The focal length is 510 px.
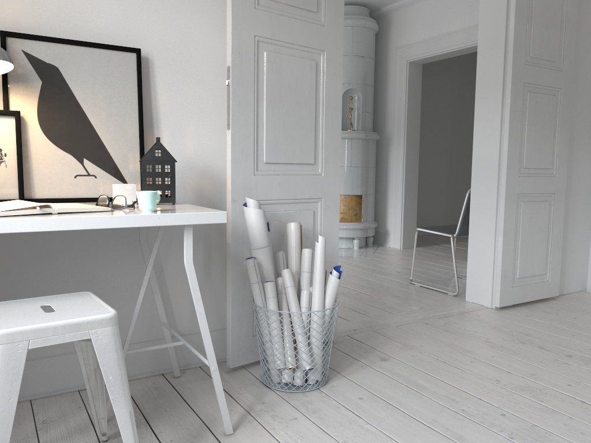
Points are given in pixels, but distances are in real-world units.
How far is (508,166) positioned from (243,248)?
196cm

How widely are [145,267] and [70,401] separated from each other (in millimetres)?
595

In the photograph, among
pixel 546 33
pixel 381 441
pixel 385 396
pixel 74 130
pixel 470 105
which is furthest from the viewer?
pixel 470 105

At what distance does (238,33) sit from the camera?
7.10ft

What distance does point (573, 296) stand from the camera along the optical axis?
3810 mm

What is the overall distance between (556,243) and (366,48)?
315 cm

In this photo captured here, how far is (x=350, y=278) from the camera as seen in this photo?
14.2 feet

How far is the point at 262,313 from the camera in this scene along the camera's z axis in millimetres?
2140

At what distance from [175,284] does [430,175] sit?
558 cm

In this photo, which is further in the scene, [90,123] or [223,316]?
[223,316]

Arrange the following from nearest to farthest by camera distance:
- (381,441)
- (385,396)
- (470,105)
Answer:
1. (381,441)
2. (385,396)
3. (470,105)

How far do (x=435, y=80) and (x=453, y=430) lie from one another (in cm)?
609

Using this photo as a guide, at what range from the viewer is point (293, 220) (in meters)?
2.45

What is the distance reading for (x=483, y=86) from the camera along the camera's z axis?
3.42 m

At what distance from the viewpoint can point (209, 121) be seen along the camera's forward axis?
230cm

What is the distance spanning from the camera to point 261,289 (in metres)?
2.13

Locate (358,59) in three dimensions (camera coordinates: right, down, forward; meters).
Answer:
(0.70, -1.79, 5.71)

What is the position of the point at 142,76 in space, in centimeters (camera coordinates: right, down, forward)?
(-63, -60, 213)

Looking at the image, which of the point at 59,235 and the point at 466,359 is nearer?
the point at 59,235

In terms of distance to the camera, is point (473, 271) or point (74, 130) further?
point (473, 271)

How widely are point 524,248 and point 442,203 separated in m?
4.01

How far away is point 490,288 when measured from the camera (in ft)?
11.3

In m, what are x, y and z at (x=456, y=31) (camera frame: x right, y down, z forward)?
(1.61, -1.89, 5.13)
